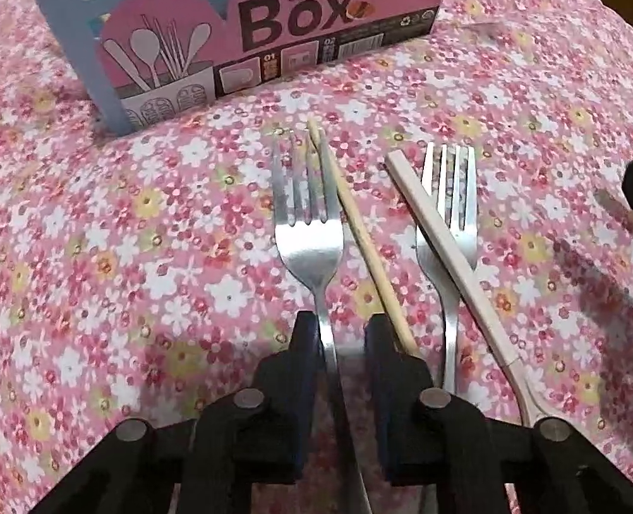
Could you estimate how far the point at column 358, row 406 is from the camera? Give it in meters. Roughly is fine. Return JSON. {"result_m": 0.12}
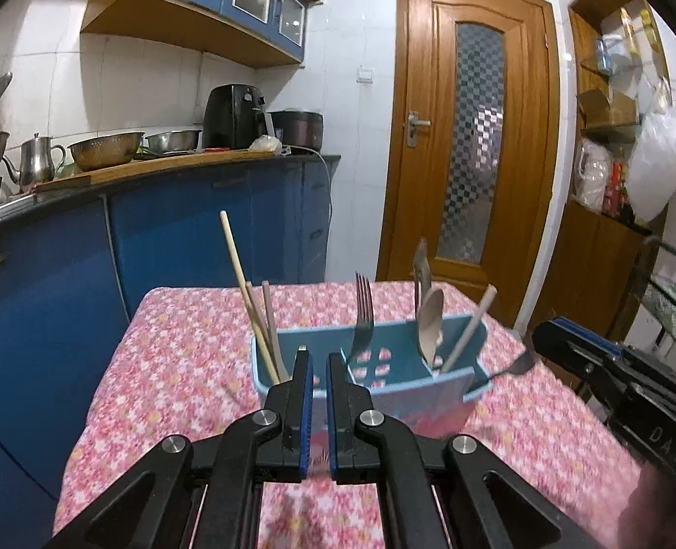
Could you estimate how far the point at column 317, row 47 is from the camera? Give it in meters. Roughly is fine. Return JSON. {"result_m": 1.26}
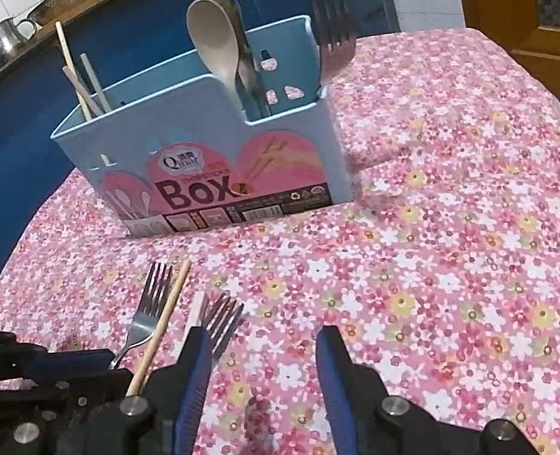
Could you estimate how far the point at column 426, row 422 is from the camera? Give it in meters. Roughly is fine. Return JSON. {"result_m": 0.07}
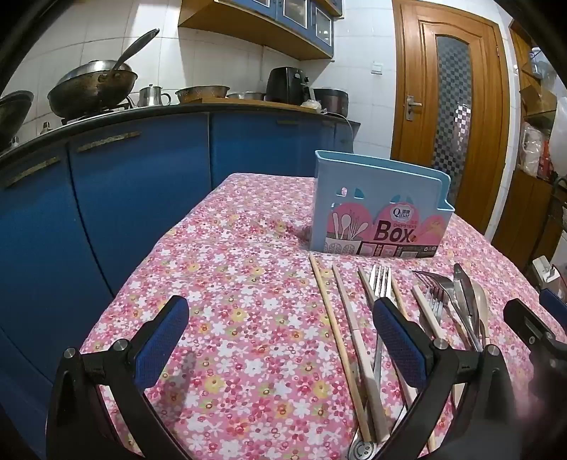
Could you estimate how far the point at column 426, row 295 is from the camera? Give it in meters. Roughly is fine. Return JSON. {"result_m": 0.18}
